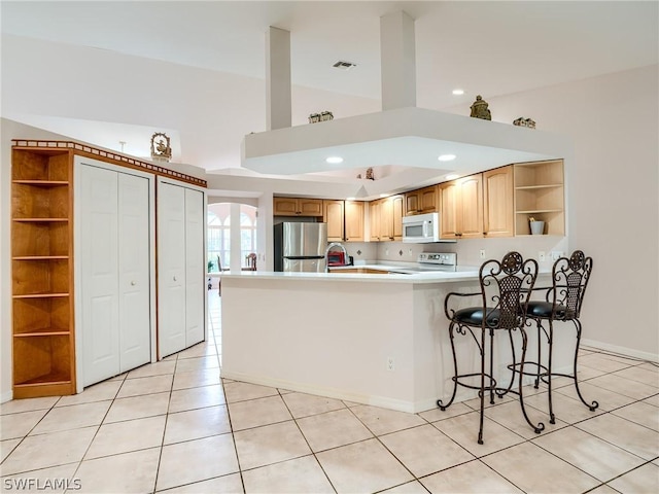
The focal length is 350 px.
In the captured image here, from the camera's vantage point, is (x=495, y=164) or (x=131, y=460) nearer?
(x=131, y=460)

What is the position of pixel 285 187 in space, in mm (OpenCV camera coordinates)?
(-700, -948, 5551)

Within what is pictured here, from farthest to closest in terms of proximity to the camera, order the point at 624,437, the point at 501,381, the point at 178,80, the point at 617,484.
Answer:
the point at 178,80 → the point at 501,381 → the point at 624,437 → the point at 617,484

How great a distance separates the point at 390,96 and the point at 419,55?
0.85 meters

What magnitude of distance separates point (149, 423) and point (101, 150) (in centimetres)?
232

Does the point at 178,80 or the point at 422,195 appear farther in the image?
the point at 422,195

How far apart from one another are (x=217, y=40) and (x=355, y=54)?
3.72 ft

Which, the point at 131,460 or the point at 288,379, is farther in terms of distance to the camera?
the point at 288,379

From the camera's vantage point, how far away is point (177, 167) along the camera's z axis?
4.05m

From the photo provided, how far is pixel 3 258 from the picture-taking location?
8.85ft

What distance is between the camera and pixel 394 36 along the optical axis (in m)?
2.43

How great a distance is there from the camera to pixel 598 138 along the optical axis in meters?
3.75

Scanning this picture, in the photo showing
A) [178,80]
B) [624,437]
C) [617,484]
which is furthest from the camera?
[178,80]

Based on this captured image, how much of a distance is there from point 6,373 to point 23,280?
73cm

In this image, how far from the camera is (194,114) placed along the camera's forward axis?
4.89m

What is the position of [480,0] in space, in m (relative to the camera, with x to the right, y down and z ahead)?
(1.00, -1.64, 2.31)

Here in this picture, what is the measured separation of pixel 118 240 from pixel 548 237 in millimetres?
4294

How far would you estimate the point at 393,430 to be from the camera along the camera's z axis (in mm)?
2266

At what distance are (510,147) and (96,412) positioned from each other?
12.3 feet

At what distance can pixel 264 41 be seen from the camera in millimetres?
2824

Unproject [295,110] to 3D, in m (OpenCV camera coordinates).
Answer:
(-0.49, -1.96, 4.97)

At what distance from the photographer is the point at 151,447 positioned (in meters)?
2.09

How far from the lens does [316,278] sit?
2.77m
